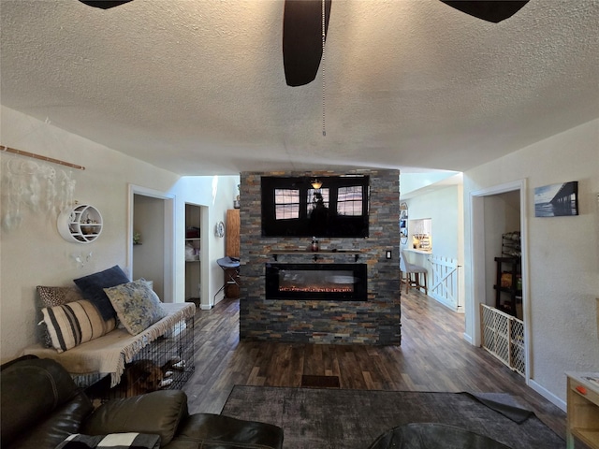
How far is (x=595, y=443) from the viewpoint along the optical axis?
1.44 metres

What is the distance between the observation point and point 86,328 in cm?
183

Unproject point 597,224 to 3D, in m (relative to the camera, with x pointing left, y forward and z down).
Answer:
(-2.20, 1.85, 0.00)

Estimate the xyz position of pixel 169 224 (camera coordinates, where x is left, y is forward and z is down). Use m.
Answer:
(1.88, 3.64, 0.01)

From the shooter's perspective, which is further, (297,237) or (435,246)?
(435,246)

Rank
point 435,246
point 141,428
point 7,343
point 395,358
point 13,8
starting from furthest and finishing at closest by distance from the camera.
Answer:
point 435,246 > point 395,358 > point 7,343 > point 141,428 > point 13,8

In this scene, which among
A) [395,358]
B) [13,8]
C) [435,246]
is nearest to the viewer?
[13,8]

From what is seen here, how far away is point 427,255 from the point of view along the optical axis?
233 inches

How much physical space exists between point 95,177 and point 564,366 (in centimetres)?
442

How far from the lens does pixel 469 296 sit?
3.37 meters

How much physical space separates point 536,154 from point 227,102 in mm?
2744

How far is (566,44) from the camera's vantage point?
1092 millimetres

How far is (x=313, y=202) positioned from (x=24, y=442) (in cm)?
297

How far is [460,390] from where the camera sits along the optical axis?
2.36 metres

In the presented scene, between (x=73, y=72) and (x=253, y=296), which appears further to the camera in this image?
(x=253, y=296)

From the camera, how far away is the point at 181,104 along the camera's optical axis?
159 cm

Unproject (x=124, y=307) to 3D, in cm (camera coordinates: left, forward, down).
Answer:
(140, 200, 66)

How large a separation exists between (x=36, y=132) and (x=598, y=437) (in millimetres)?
4158

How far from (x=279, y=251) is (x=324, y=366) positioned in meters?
1.48

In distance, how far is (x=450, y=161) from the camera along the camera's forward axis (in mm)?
2912

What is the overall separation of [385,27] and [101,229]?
269cm

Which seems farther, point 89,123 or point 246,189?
point 246,189

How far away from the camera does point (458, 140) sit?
2254mm
